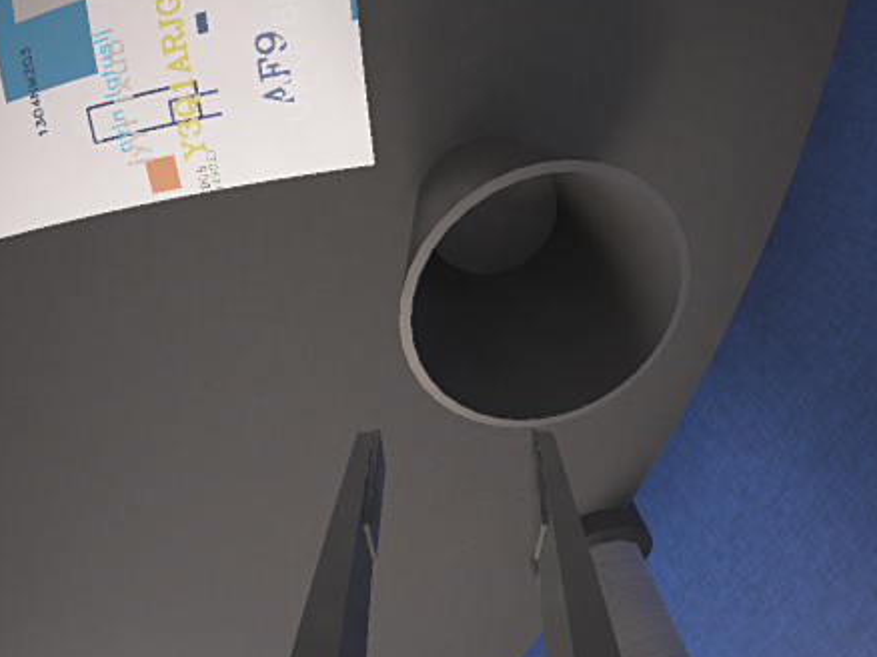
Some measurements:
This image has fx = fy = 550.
Operator: In the approach direction, what's the distance between the fingertips and the cup at (537, 281)?
Robot: Approximately 0.099 meters.
Operator: By how much, and which way, is the cup at (537, 281) off to the side of the gripper?
Robot: 0.034 meters to the right.
Operator: Do you know how far the fingertips are from point (825, 205)?
Robot: Approximately 0.372 meters.
Operator: Right or left: which way to slide the gripper toward point (111, 299)?
Robot: Left.
Operator: my fingertips and point (441, 223): how far apart?
Robot: Approximately 0.057 meters.
Operator: How much does the wrist need to advance for the fingertips to be even with point (111, 299)?
Robot: Approximately 0.085 meters.
